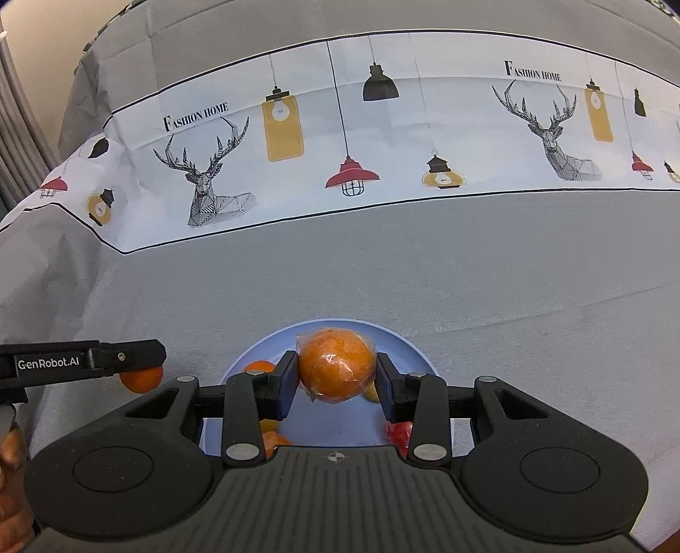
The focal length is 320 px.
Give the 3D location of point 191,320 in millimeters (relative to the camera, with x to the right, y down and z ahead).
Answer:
(-173, 42, 350)

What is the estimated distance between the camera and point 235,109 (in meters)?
0.470

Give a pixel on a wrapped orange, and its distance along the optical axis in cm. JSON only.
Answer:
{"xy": [337, 369], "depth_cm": 11.8}

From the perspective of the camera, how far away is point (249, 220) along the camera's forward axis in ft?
1.505

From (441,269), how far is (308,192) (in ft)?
0.794

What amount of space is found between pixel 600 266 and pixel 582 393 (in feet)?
0.585

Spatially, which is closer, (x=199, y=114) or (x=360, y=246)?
(x=360, y=246)

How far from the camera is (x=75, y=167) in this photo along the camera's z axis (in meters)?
0.425

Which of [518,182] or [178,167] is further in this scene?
[178,167]

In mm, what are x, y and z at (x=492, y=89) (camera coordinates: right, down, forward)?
(266, -333, 421)

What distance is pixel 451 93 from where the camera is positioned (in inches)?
16.98

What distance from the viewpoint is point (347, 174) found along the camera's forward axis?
468 mm

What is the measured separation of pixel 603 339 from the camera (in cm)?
23.5

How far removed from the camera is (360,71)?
1.409 ft

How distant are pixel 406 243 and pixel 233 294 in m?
0.216

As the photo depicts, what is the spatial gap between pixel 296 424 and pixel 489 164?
0.461 m

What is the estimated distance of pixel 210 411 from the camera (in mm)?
86

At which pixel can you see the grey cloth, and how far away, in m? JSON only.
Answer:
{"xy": [467, 277], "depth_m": 0.324}

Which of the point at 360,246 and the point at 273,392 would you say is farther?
the point at 360,246
